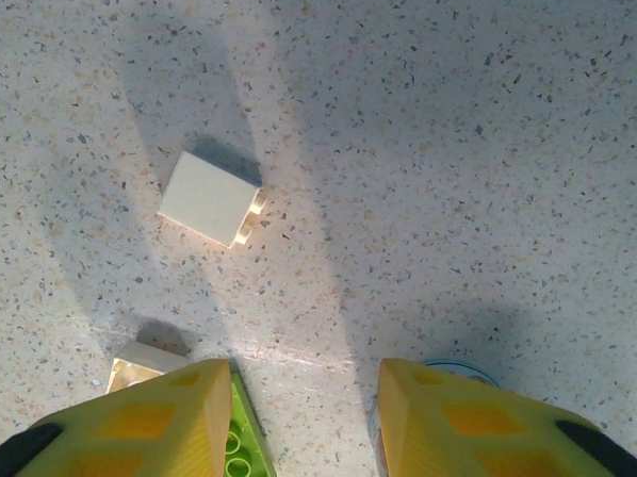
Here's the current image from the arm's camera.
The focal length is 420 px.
Does the square cream plastic brick @ column 207, row 199 need moving right or left to be centred horizontally in the frame?
right
For alignment with the gripper, which side of the frame should the green lego @ column 247, row 460 be shifted toward?
right
Ignoring horizontal offset, is the square cream plastic brick @ column 207, row 199 down or up from the green lego @ column 247, row 460 in the frame?
up
